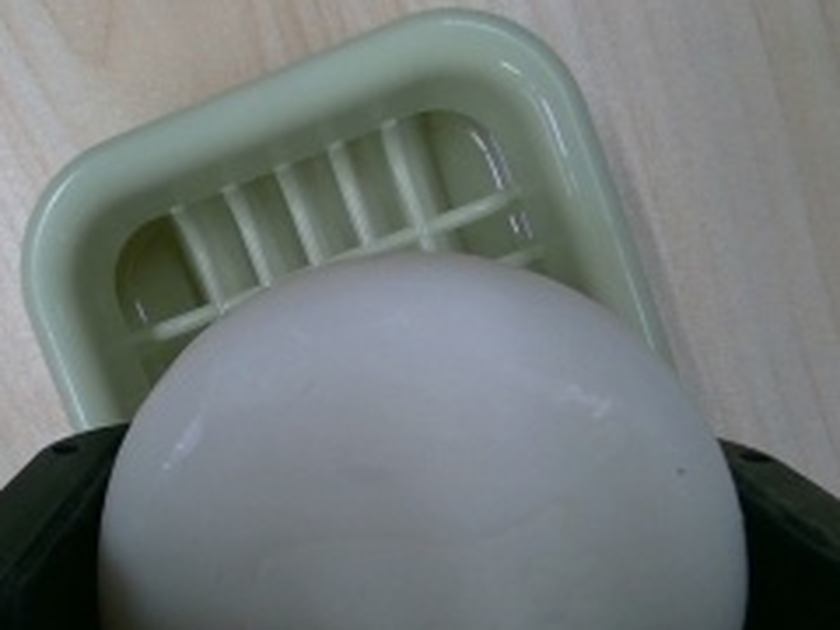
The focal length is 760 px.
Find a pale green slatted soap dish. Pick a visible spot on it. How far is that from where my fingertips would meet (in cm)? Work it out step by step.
Where the fingertips would meet: at (380, 460), depth ≈ 11.2 cm
Pale green slatted soap dish: at (89, 225), depth ≈ 10.8 cm
Forward = object depth − fingertip depth = 10.8 − 11.2 = -0.4 cm
Right of the fingertips ≈ -4.2 cm
Down from the fingertips ≈ -3.3 cm
Distance = √(forward² + right² + down²) = √((-0.4)² + (-4.2)² + (-3.3)²) = 5.4 cm
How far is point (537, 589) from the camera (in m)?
0.066
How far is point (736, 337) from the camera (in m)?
0.137
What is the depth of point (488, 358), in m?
0.067
